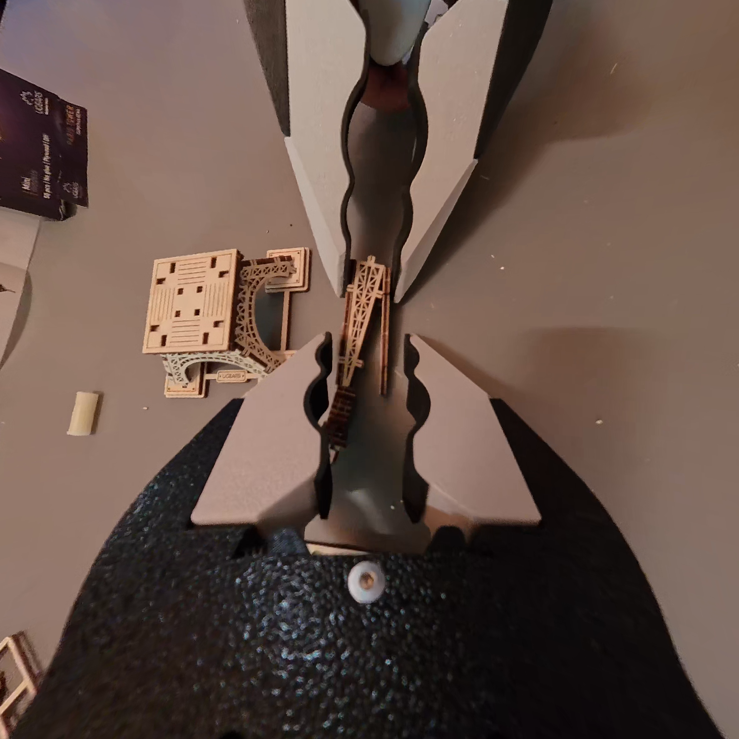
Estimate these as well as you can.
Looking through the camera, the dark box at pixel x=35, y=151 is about twenty-one centimetres away.
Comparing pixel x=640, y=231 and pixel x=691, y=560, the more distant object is pixel x=640, y=231.
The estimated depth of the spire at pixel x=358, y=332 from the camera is fourteen centimetres.
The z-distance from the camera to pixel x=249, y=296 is fifteen centimetres.
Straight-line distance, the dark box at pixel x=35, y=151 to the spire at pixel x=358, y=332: twenty-seven centimetres.
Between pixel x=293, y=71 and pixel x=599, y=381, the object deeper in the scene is pixel x=599, y=381.
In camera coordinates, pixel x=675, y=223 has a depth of fourteen centimetres.
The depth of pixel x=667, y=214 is fourteen centimetres.
